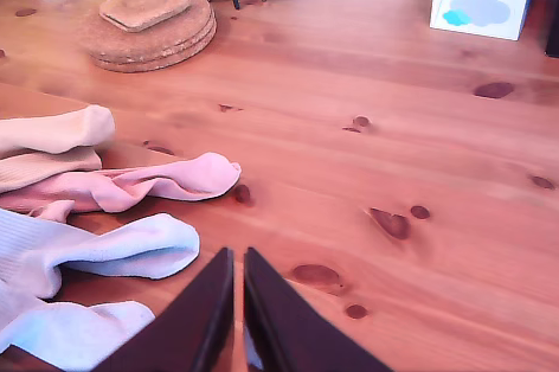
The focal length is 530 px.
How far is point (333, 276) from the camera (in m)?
0.40
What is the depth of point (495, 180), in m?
0.45
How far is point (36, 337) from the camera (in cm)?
35.9
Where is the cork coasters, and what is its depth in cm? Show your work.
Location: (149, 30)
Edge pixels: (89, 54), (208, 3)
Apparent size = sqrt((208 - 89)^2 + (54 - 3)^2) = 129 px
True size ≈ 17.2 cm
Distance from the camera = focal length * true size / apparent size = 530 * 17.2 / 129 = 70.7 cm
